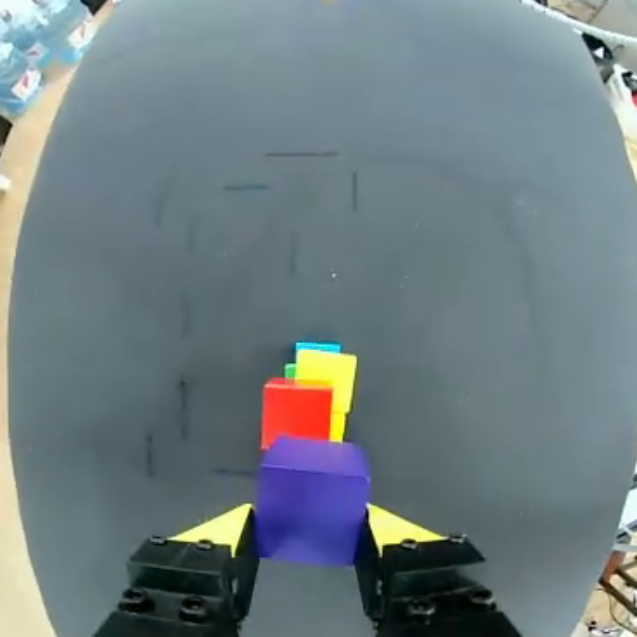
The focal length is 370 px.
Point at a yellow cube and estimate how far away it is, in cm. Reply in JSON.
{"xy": [329, 367], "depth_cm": 19.1}
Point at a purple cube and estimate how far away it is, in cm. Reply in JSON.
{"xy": [314, 483], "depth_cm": 9.5}
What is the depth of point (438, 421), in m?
0.274
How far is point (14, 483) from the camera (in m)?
0.296
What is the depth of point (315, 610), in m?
0.288
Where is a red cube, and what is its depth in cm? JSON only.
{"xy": [295, 405], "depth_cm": 17.3}
